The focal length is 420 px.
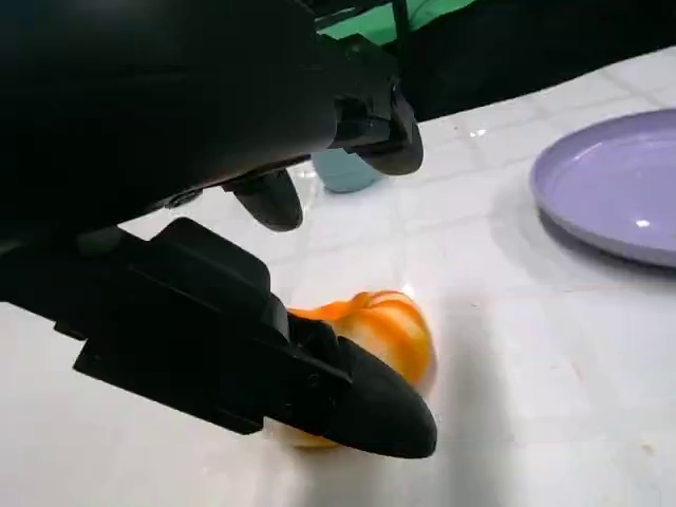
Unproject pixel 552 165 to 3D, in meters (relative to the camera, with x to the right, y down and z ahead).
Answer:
(0.166, -0.072, 0.328)

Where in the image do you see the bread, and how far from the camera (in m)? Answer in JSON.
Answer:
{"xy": [386, 327], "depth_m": 0.211}

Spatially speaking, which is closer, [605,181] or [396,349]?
[396,349]

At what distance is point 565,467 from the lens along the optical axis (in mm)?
171

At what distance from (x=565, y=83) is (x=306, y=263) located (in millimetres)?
421

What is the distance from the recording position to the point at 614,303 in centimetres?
23.0

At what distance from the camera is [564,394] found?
0.196 metres

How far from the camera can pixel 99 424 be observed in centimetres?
27.2

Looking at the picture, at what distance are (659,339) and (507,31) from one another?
1.958 feet

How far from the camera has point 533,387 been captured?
204 mm

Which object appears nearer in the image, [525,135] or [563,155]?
[563,155]

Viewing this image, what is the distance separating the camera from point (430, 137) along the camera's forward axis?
0.505 meters

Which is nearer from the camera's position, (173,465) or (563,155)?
(173,465)

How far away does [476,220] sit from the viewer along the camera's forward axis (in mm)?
335

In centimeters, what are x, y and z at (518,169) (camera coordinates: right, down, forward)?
(16.0, -7.9, 38.0)

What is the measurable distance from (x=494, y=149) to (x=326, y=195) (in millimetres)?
181

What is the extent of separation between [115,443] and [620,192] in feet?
1.256

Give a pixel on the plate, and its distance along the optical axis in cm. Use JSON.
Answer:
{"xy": [623, 185], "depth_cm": 30.5}

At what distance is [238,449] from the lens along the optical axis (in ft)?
0.739
